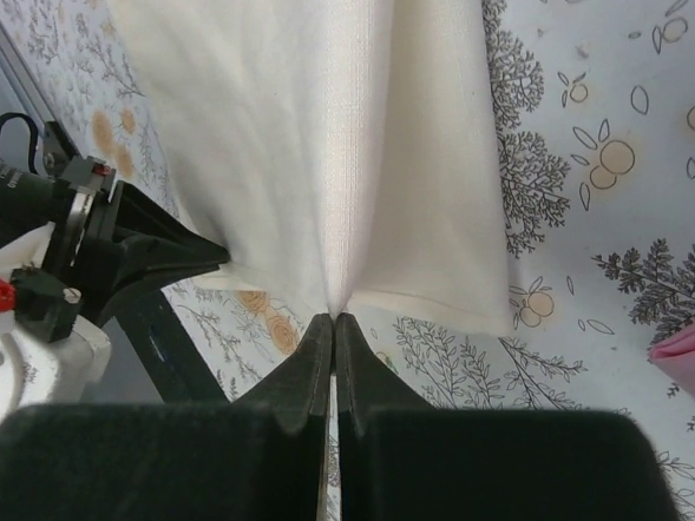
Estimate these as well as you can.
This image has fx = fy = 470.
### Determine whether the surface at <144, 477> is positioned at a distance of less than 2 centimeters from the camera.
No.

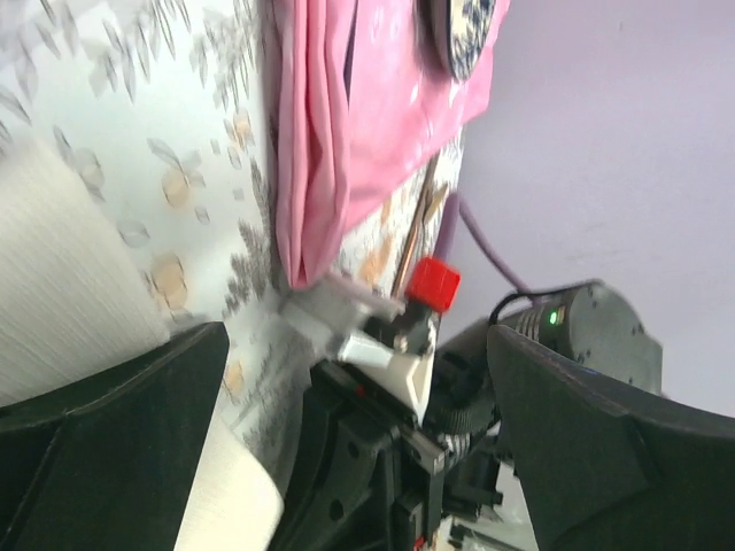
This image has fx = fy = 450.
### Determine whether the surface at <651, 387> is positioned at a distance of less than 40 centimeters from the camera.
Yes.

